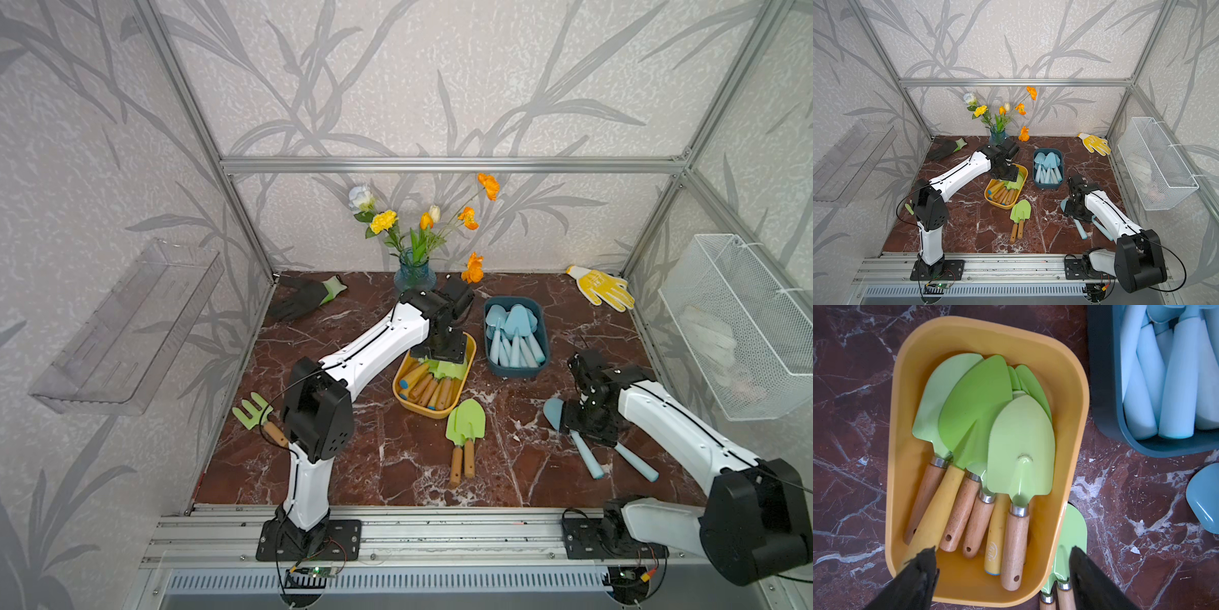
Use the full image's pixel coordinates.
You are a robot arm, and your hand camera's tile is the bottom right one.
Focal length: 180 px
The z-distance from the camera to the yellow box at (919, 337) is 13.4 cm.
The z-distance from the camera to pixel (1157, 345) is 20.9 cm.
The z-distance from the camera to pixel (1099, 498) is 25.2 cm.
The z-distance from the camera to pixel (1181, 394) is 19.8 cm.
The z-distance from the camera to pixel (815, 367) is 17.6 cm.
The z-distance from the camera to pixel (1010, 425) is 17.6 cm.
